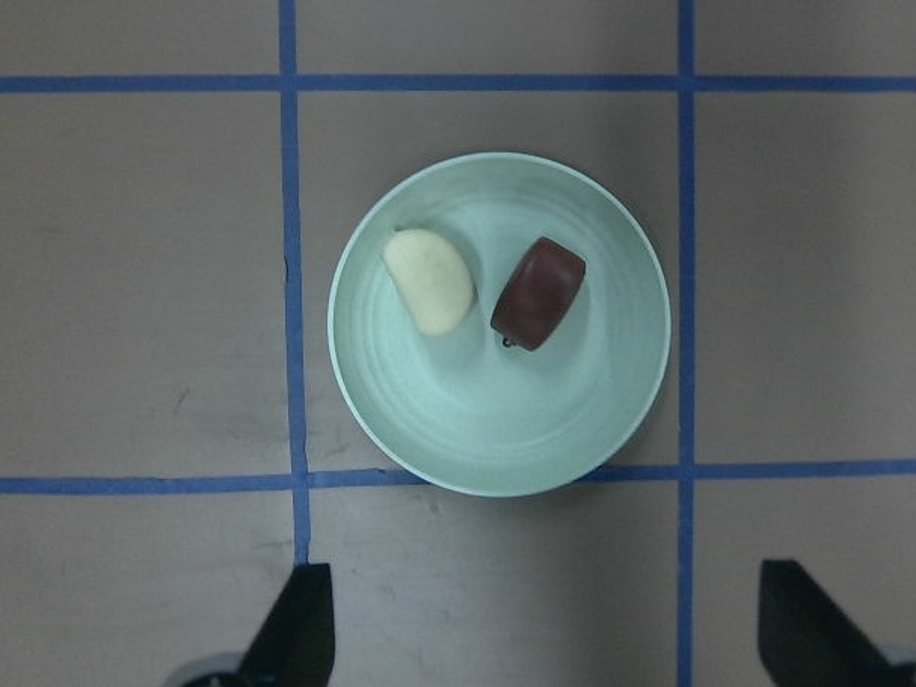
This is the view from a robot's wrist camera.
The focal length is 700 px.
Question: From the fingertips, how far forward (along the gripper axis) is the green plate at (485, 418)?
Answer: 272 millimetres

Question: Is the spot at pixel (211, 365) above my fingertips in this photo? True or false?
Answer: true

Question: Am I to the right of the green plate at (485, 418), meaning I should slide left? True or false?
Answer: true

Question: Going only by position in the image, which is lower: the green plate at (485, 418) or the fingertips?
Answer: the fingertips

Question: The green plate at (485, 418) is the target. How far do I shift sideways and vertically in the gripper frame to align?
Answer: left 14 millimetres, then down 29 millimetres

